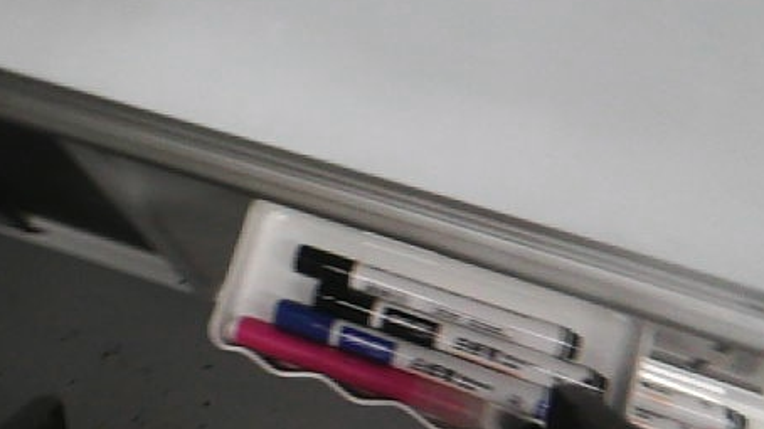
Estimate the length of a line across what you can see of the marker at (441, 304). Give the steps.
True size: about 14.4 cm
Edge pixels: (296, 258), (578, 348)
Size in pixels = sqrt((578 - 296)^2 + (348 - 258)^2) = 296 px
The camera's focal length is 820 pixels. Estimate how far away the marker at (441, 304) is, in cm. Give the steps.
Distance = focal length * true size / size in pixels = 820 * 14.4 / 296 = 39.9 cm
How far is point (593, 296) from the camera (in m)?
0.25
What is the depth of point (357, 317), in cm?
40.9
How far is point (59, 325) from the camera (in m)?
1.16
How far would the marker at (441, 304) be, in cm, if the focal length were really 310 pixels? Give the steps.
Distance = focal length * true size / size in pixels = 310 * 14.4 / 296 = 15.1 cm
